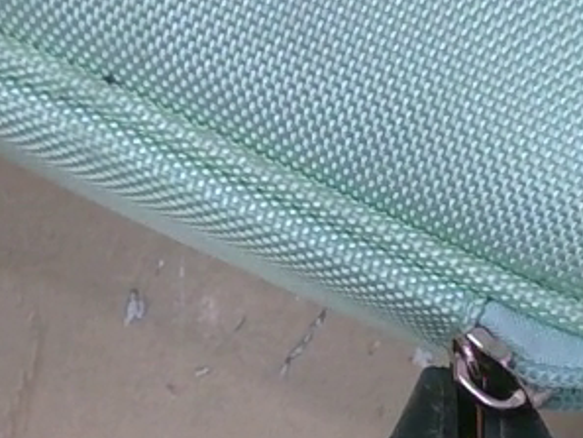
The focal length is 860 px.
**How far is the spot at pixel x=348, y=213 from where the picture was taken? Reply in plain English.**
12.6 cm, roughly.

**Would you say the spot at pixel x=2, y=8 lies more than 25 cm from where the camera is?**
Nope

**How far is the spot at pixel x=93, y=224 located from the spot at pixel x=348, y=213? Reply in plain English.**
Approximately 11.5 cm.

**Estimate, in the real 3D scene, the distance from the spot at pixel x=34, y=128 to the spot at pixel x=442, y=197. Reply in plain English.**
Approximately 6.0 cm.

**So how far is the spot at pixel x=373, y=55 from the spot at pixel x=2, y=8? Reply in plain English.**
About 5.5 cm apart.

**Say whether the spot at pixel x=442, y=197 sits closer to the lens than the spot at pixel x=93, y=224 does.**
Yep

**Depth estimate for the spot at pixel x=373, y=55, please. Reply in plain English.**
That's 13.1 cm.

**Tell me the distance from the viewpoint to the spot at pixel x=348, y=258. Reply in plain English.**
Around 12.4 cm.

